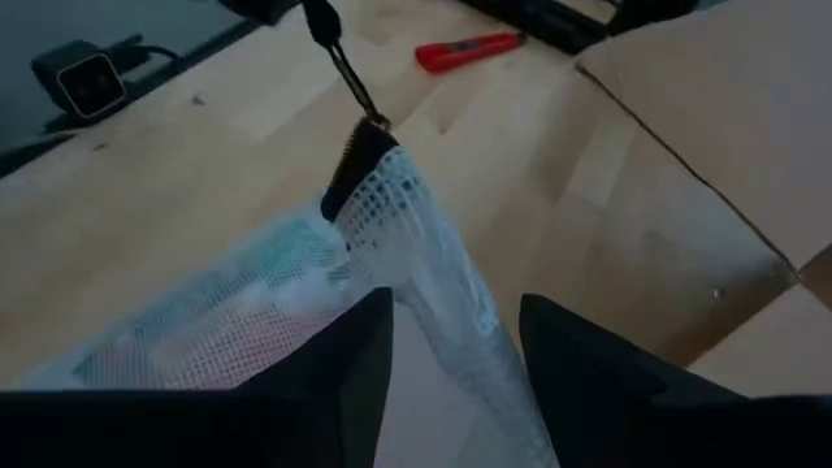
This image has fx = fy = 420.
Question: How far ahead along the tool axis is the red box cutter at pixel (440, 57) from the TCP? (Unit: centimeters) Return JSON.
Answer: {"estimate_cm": 43.4}

